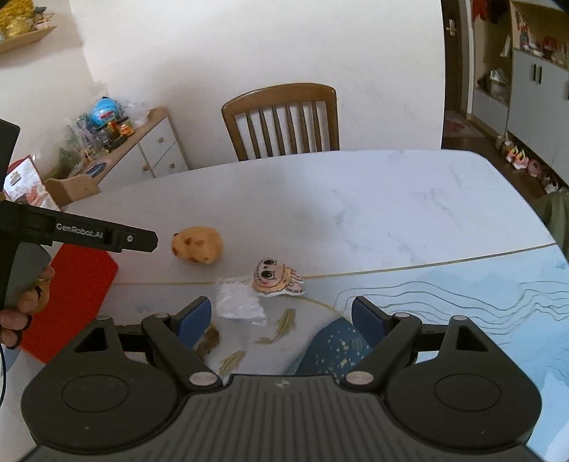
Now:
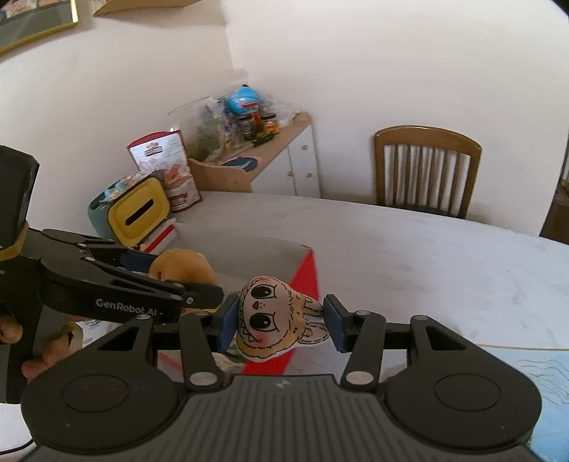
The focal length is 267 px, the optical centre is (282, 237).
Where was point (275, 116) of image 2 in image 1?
[127, 118]
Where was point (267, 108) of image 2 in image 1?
[124, 113]
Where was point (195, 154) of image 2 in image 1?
[57, 174]
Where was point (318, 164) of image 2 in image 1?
[184, 153]
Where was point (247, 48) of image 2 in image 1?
[102, 62]
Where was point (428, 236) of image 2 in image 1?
[235, 182]
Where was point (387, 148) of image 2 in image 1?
[238, 117]
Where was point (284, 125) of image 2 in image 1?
[140, 125]
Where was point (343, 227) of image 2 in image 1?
[156, 198]
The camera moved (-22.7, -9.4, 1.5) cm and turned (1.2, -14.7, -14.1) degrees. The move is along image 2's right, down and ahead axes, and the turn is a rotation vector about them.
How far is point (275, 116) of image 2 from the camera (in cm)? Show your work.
Match in image 1: (127, 118)
Lens distortion: too large to triangulate
Depth: about 98.4 cm
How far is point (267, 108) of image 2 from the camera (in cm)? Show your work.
Match in image 1: (124, 113)
Lens distortion: too large to triangulate
Depth: about 106.4 cm
